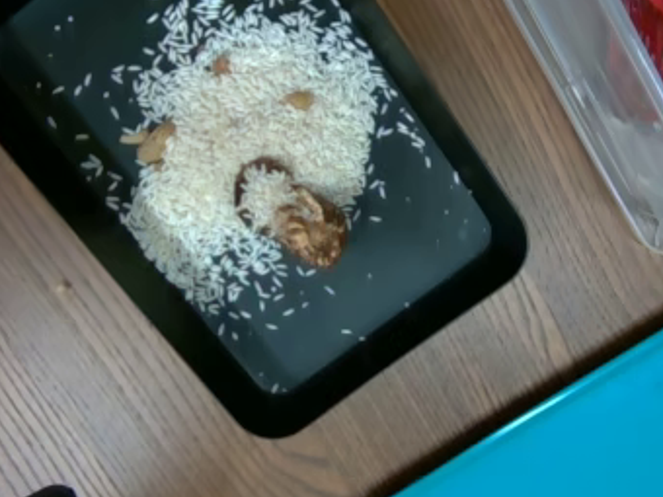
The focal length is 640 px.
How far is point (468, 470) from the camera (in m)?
0.40
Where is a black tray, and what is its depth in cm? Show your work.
Location: (34, 20)
Opposite edges: (89, 246), (376, 5)
Span in the image = sqrt((376 - 89)^2 + (246 - 5)^2) = 375 px
Real span ≈ 19.9 cm
Distance = focal length * real span / span in the image = 640 * 19.9 / 375 = 34.0 cm
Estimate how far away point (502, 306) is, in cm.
37.7
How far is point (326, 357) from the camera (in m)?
0.38
